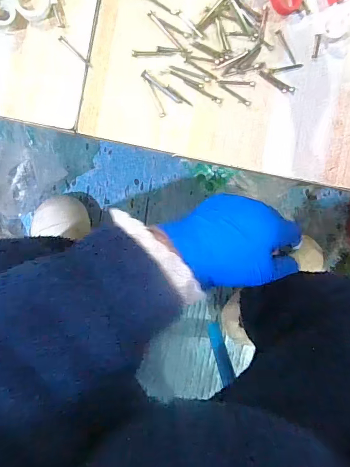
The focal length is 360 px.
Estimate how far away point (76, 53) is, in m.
0.270
